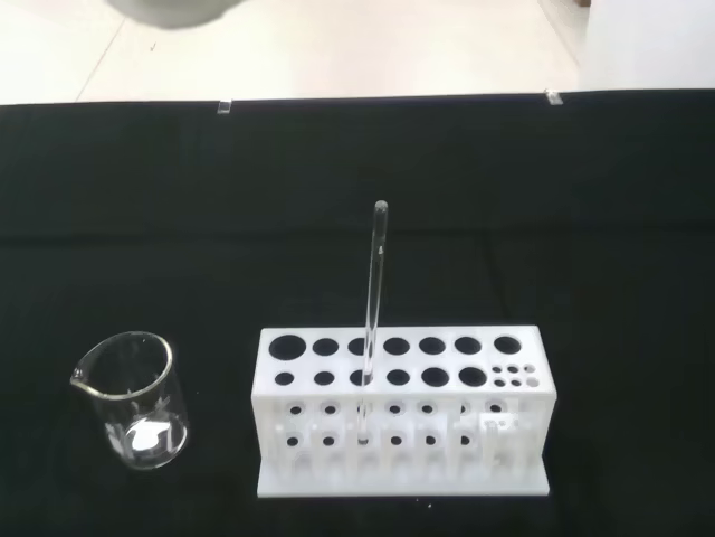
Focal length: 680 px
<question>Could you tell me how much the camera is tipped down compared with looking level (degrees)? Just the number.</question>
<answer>41</answer>
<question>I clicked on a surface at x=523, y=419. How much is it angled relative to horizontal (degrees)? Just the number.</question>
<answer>87</answer>
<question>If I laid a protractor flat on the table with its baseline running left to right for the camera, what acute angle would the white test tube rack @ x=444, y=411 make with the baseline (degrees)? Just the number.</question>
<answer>1</answer>
